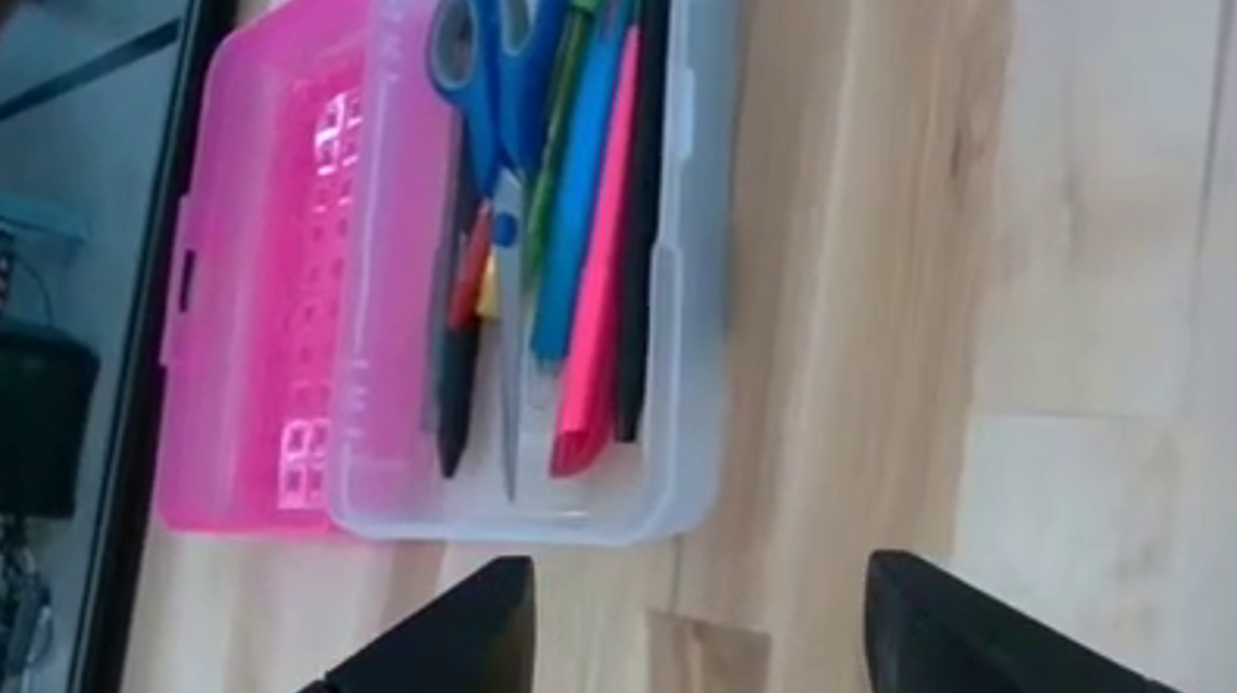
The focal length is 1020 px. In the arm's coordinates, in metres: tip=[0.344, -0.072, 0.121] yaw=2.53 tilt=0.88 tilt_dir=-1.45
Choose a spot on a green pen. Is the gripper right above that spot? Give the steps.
Green pen: at (576, 32)
Where the gripper would land: (1068, 648)
Gap right in the image ≈ -0.111 m
Gap up in the image ≈ 0.184 m
Image right, in the arm's axes = (cos(yaw), sin(yaw)) = (cos(2.53), sin(2.53)) = (-0.819, 0.574)
Image up, in the arm's axes = (-sin(yaw), cos(yaw)) = (-0.574, -0.819)
Move = gap right * image right + gap up * image up = -0.111 * (-0.819, 0.574) + 0.184 * (-0.574, -0.819) = (-0.015, -0.214) m
Goal = tip + move = (0.344, -0.072) + (-0.015, -0.214) = (0.329, -0.286) m
Length of the move = sqrt((-0.015)^2 + (-0.214)^2) = 0.215 m
Lined up (within 0.02 m)? 0.215 >= 0.02, so no
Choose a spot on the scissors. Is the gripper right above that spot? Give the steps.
Scissors: at (498, 17)
Where the gripper would land: (1068, 648)
Gap right in the image ≈ -0.137 m
Gap up in the image ≈ 0.197 m
Image right, in the arm's axes = (cos(yaw), sin(yaw)) = (cos(2.53), sin(2.53)) = (-0.819, 0.574)
Image up, in the arm's axes = (-sin(yaw), cos(yaw)) = (-0.574, -0.819)
Move = gap right * image right + gap up * image up = -0.137 * (-0.819, 0.574) + 0.197 * (-0.574, -0.819) = (-0.001, -0.240) m
Goal = tip + move = (0.344, -0.072) + (-0.001, -0.240) = (0.343, -0.312) m
Length of the move = sqrt((-0.001)^2 + (-0.240)^2) = 0.240 m
Lined up (within 0.02 m)? 0.240 >= 0.02, so no
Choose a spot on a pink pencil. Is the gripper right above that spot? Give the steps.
Pink pencil: at (595, 326)
Where the gripper would land: (1068, 648)
Gap right in the image ≈ -0.113 m
Gap up in the image ≈ 0.093 m
Image right, in the arm's axes = (cos(yaw), sin(yaw)) = (cos(2.53), sin(2.53)) = (-0.819, 0.574)
Image up, in the arm's axes = (-sin(yaw), cos(yaw)) = (-0.574, -0.819)
Move = gap right * image right + gap up * image up = -0.113 * (-0.819, 0.574) + 0.093 * (-0.574, -0.819) = (0.039, -0.141) m
Goal = tip + move = (0.344, -0.072) + (0.039, -0.141) = (0.383, -0.213) m
Length of the move = sqrt(0.039^2 + (-0.141)^2) = 0.146 m
Lined up (within 0.02 m)? 0.146 >= 0.02, so no
